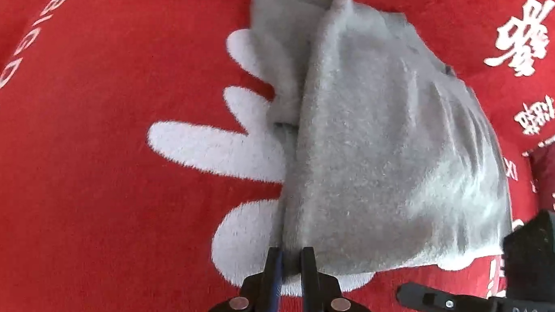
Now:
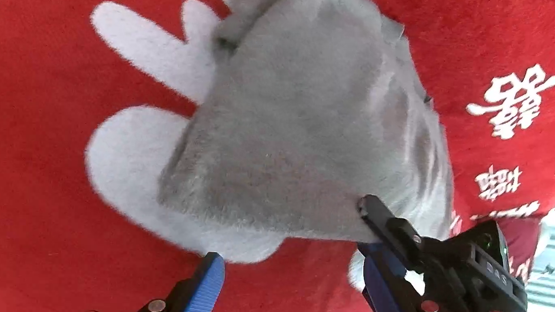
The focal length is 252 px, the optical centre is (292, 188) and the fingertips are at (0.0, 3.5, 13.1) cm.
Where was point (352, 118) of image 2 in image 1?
[401, 143]
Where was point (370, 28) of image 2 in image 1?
[379, 36]
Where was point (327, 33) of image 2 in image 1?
[354, 74]
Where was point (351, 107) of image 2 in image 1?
[398, 135]
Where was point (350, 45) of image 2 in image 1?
[375, 73]
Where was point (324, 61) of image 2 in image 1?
[364, 106]
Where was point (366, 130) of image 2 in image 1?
[416, 147]
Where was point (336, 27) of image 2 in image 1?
[358, 61]
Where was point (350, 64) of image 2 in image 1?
[382, 92]
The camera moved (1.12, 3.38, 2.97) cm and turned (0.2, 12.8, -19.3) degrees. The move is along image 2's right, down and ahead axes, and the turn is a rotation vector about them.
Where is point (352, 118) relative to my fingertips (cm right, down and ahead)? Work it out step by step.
In image 1: (401, 143)
Lens distortion: small
Without the rotation = (401, 143) rotated by (-0.2, -12.8, 19.3) degrees = (348, 174)
Parallax in y = 174 - 118 = 56 px
Pixels from centre = 174 - 188 = -14 px
Depth = (focal length * move down - pixels from centre * move ahead) / parallax = (252 * 3.38 - (-14) * 2.97) / 56 = (851.76 - (-41.58)) / 56 = 893.34 / 56 = 16.0 cm
Right of the camera ≈ 4.0 cm
Down from the camera ≈ -4.7 cm
From the fingertips = (right, down, depth) - fingertips = (4.0, -4.7, 16.0) - (0.0, 3.5, 13.1) = (4.0, -8.2, 2.9) cm
Between the fingers? no
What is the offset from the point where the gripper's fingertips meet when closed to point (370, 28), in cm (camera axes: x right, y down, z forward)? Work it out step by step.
In image 1: (379, 36)
Lens distortion: too large to triangulate
Estimated depth ≈ 18.2 cm
Right of the camera ≈ 6.9 cm
Down from the camera ≈ -14.2 cm
From the fingertips = (right, down, depth) - fingertips = (6.9, -14.2, 18.2) - (0.0, 3.5, 13.1) = (6.9, -17.7, 5.1) cm
Between the fingers? no
